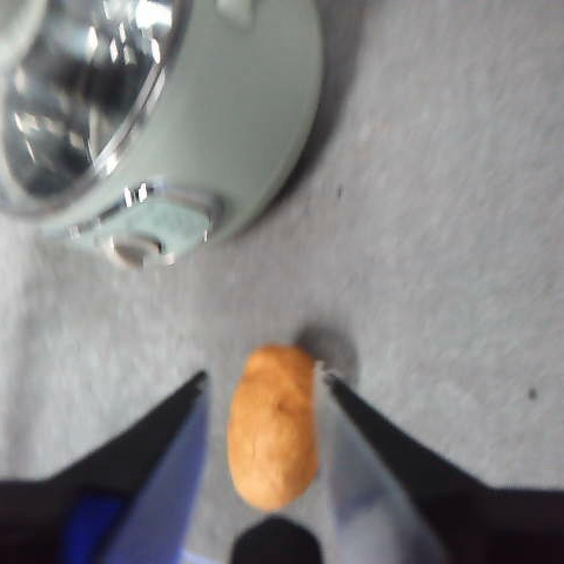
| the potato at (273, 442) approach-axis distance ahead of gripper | 13.7 cm |
